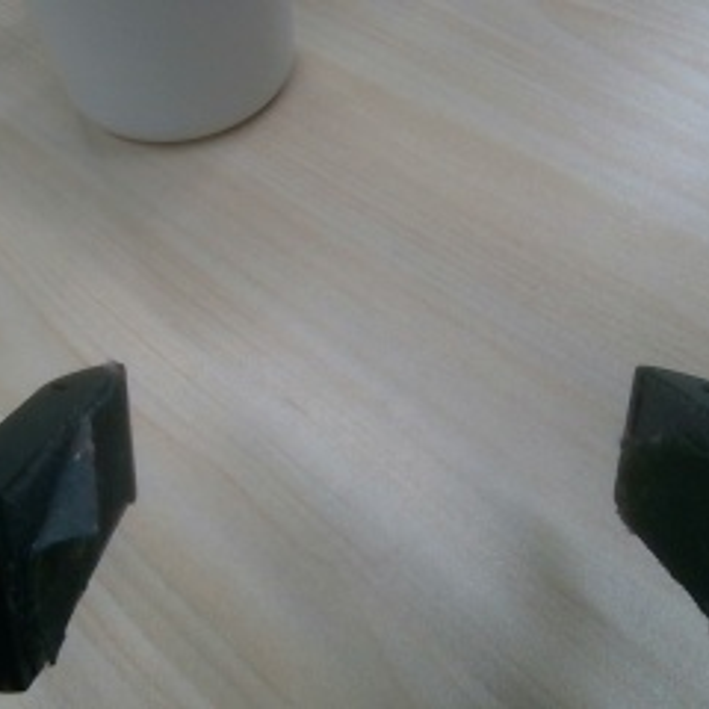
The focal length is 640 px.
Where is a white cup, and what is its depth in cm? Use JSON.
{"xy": [175, 66], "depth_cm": 16.4}
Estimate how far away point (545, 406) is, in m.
0.138
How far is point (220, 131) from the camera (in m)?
0.183
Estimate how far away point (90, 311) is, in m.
0.160
